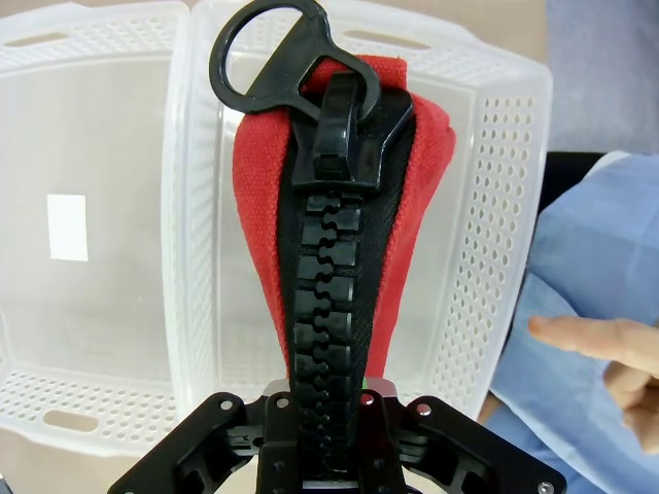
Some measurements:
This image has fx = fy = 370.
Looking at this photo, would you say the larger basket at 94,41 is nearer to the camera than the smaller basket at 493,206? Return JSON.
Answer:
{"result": true}
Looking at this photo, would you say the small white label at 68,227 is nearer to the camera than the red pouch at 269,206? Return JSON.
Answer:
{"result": false}
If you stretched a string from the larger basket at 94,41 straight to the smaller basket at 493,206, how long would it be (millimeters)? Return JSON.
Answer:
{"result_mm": 288}
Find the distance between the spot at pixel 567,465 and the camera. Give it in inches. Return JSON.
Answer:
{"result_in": 12.2}
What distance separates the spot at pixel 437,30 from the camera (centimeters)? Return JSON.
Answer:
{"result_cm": 17.3}
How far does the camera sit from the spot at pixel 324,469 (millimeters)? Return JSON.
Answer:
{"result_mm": 84}
